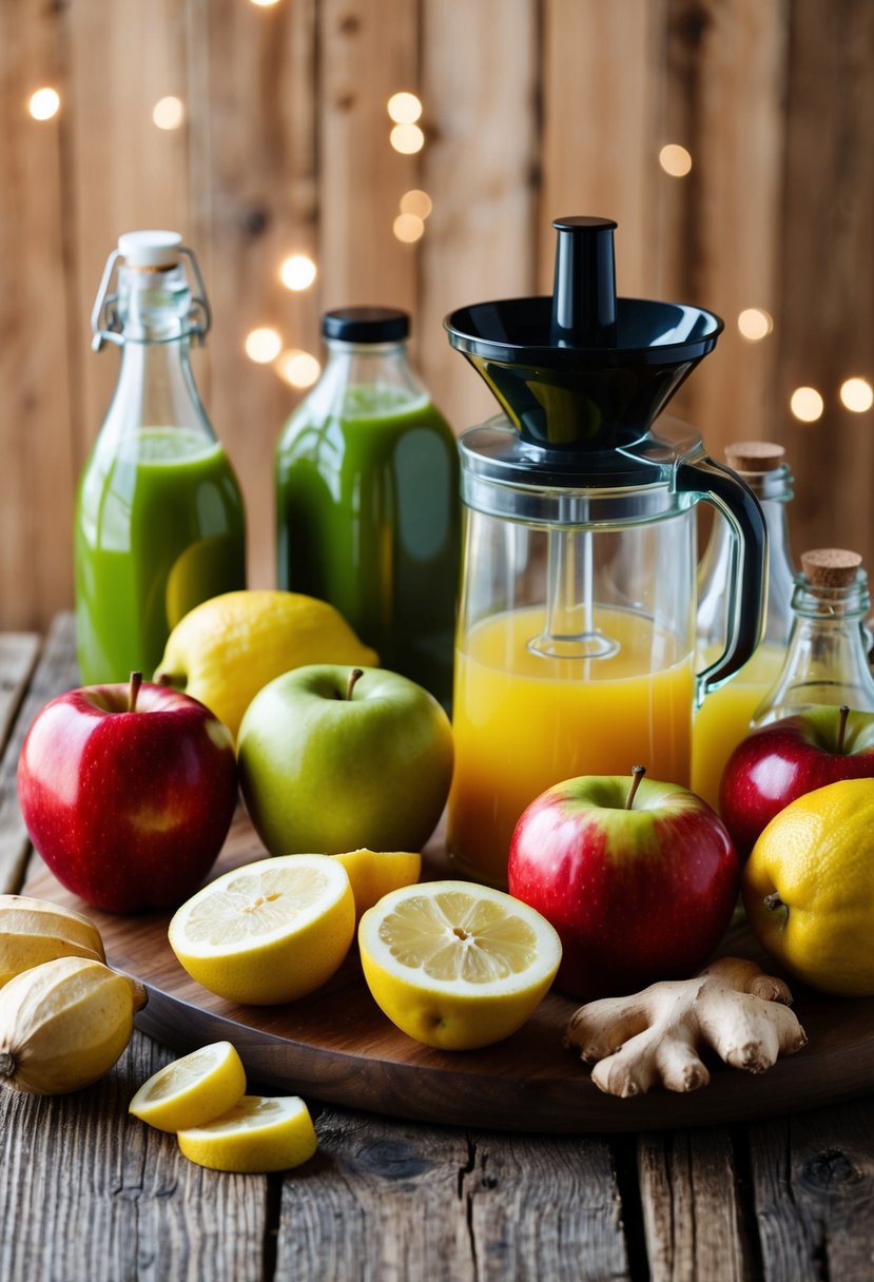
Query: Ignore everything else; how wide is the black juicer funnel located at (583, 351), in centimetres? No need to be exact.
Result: 10 centimetres
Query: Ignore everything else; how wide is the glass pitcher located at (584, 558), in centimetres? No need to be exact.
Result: 12 centimetres
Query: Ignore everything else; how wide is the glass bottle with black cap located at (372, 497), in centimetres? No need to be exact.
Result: 8 centimetres
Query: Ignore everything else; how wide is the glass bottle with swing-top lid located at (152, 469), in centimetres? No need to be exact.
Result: 6 centimetres
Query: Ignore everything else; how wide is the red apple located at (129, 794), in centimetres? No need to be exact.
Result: 8 centimetres
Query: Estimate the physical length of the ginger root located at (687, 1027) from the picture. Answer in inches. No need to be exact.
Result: It comes to about 3 inches.
